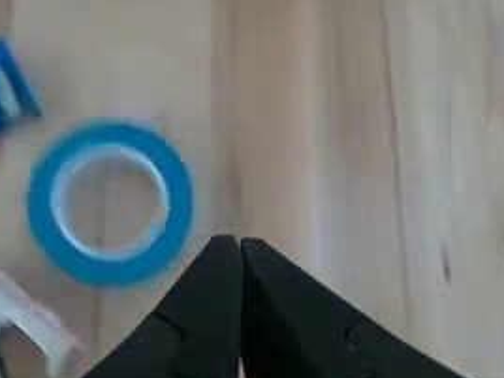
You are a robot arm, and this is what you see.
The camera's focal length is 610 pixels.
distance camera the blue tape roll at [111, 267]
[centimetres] About 22.1 centimetres
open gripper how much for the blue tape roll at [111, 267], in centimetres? About 6.1 centimetres
